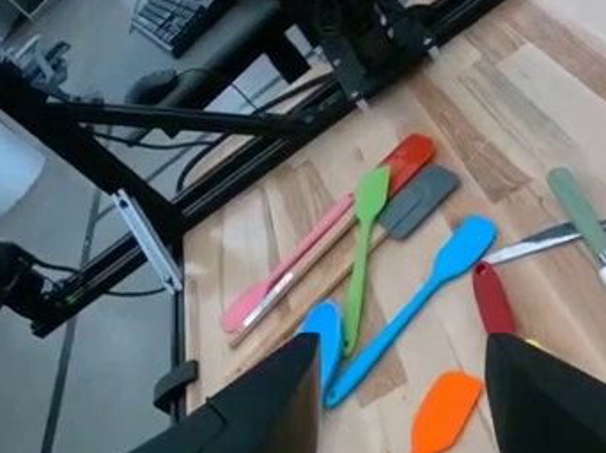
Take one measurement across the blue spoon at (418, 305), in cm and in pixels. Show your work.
Real size ~ 19.6 cm
Endpoints: (343, 399), (487, 220)
Size in the image = sqrt((487 - 343)**2 + (399 - 220)**2) = 230 px
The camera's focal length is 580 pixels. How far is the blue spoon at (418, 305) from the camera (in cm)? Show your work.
Depth = focal length * real size / size in the image = 580 * 19.6 / 230 = 49.4 cm
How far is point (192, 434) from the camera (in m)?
0.066
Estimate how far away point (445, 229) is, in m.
0.524
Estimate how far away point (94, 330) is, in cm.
262.5
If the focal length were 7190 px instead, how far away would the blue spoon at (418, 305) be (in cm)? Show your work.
Depth = focal length * real size / size in the image = 7190 * 19.6 / 230 = 612.7 cm
